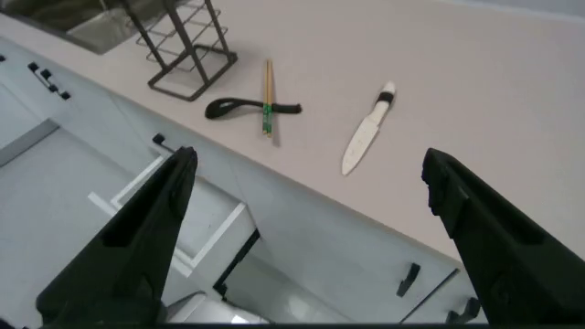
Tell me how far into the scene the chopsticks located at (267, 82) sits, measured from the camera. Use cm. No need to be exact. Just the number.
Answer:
51
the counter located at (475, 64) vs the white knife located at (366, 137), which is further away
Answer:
counter
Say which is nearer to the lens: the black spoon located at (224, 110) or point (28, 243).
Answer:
black spoon located at (224, 110)
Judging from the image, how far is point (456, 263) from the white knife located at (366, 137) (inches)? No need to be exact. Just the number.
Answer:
8
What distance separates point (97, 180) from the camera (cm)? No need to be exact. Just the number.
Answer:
142
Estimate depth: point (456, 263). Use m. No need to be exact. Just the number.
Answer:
0.33
